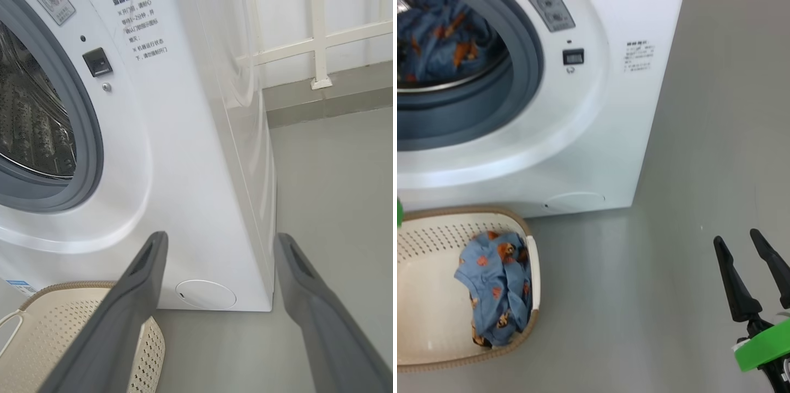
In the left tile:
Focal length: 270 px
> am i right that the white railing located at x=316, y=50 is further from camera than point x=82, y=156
yes
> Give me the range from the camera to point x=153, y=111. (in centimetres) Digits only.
24.8
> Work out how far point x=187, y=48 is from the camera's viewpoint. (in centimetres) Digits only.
20.7
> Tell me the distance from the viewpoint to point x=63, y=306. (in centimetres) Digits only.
55.2
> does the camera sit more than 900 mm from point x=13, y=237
no
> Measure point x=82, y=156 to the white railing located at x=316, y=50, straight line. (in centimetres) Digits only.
83.9
